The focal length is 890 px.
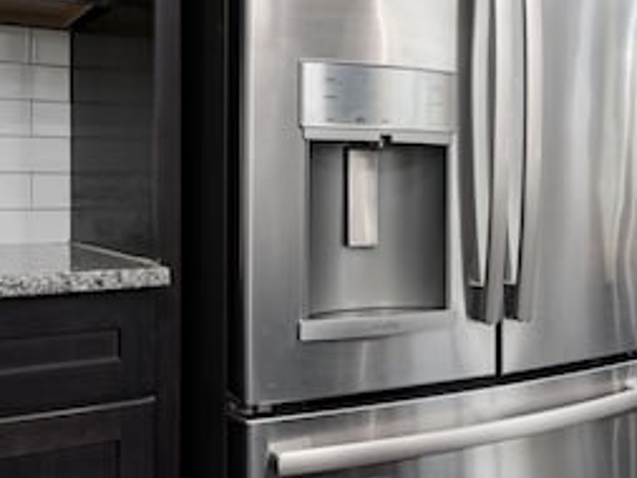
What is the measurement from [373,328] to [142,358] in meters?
0.37

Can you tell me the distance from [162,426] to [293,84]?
0.59m

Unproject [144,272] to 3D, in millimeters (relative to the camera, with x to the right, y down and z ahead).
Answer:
(-267, 52, 1442)

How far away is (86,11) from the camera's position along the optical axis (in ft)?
5.88

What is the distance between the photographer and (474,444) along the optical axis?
1.48m

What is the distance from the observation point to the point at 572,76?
159 centimetres

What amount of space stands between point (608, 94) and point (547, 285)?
0.39 m

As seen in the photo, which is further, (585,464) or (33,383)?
(585,464)

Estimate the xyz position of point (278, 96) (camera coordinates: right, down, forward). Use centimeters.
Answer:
(-6, -22, 136)

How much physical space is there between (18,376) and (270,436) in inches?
14.9

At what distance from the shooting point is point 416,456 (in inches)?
56.6

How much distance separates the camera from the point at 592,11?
5.31 ft

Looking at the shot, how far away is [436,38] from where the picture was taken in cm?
146

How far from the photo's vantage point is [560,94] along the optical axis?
5.17ft

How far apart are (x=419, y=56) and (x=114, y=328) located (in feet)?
2.13

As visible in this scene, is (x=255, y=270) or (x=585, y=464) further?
(x=585, y=464)

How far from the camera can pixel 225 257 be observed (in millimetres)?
1428

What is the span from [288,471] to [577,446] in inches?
23.3

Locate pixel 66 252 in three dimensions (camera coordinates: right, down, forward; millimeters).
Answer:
(-469, 24, 1755)

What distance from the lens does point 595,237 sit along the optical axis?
1.64 meters
